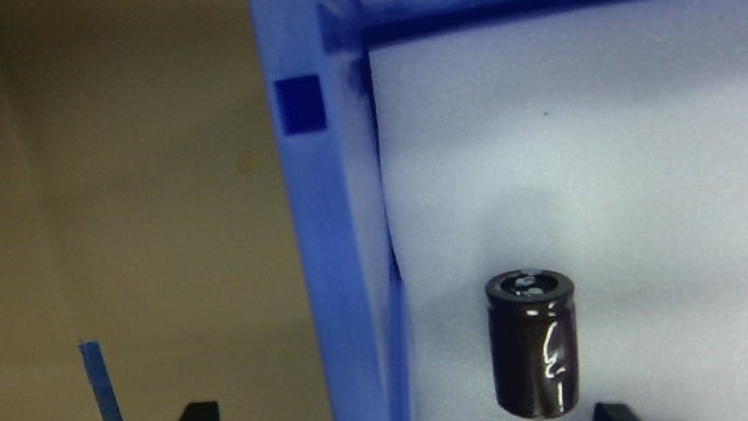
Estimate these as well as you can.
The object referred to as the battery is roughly 5.0 centimeters long.
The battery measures 2.7 centimeters across.
